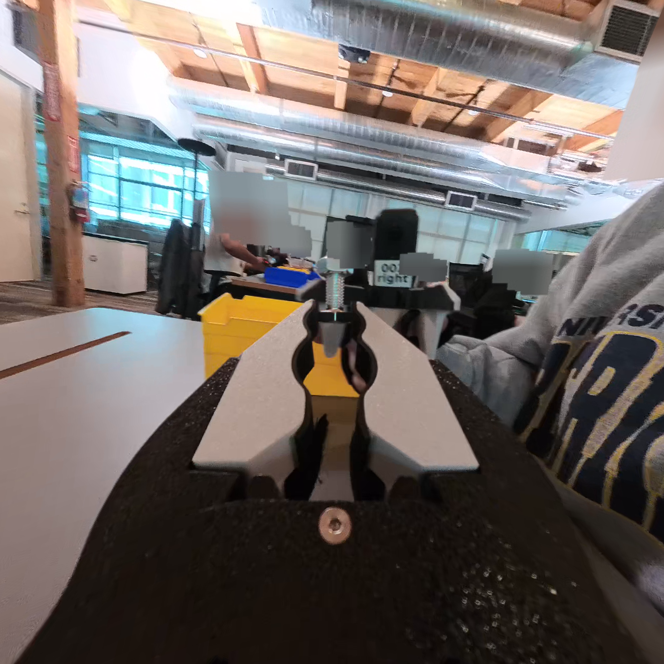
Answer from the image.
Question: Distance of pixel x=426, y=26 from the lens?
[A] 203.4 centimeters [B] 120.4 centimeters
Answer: A

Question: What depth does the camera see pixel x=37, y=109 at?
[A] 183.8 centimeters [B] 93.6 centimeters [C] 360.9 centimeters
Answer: C

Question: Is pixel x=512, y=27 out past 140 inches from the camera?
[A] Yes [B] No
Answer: B

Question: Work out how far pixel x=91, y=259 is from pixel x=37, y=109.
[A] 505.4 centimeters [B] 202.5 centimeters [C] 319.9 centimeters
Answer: B

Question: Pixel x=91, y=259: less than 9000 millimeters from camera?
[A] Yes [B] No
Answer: A

